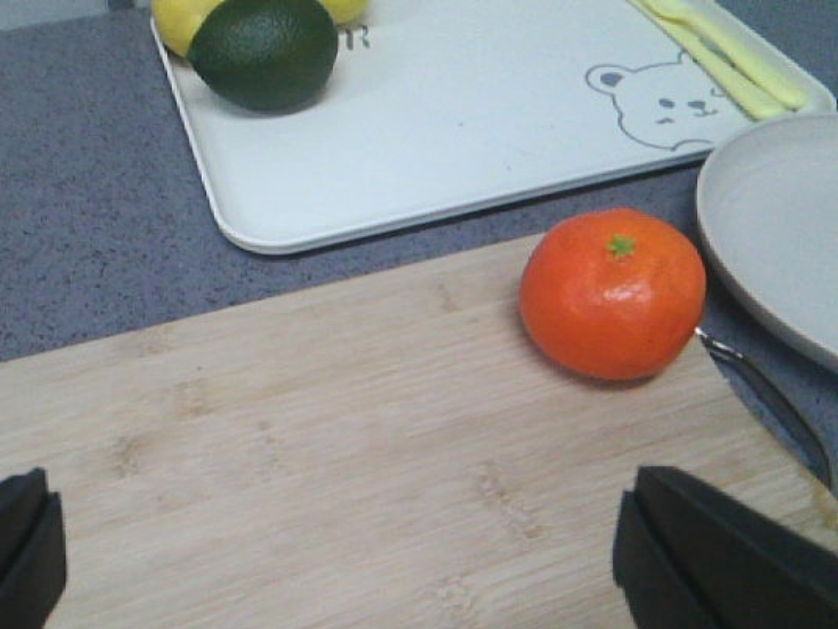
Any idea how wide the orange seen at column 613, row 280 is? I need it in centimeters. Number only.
6.7

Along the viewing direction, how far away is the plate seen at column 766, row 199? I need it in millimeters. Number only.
421

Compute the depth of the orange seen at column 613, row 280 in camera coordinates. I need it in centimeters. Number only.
29.5

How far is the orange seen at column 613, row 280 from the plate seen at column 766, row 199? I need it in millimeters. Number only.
187

